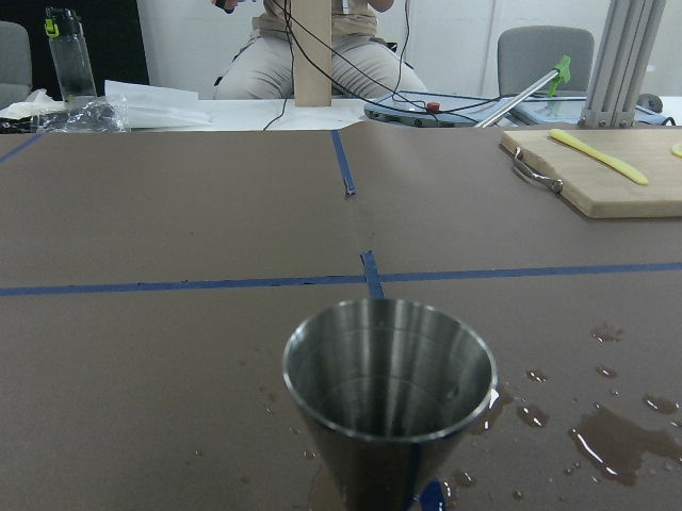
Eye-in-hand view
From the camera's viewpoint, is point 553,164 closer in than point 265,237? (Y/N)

N

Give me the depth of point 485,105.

1.17 m

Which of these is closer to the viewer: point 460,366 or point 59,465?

point 460,366

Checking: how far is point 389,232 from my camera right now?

0.43 m

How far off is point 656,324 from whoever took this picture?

0.32 m

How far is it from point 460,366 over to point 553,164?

0.47 m

